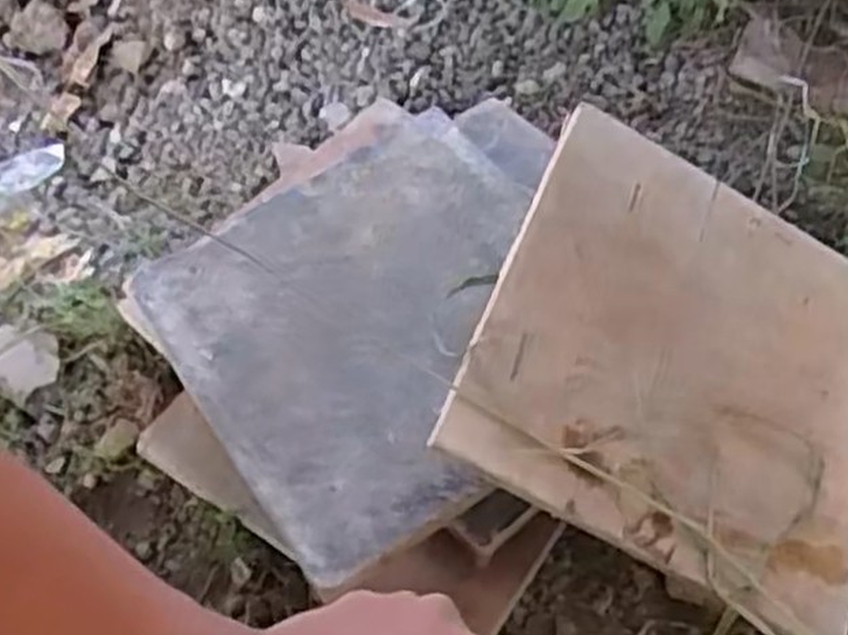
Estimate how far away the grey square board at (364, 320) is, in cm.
60.2
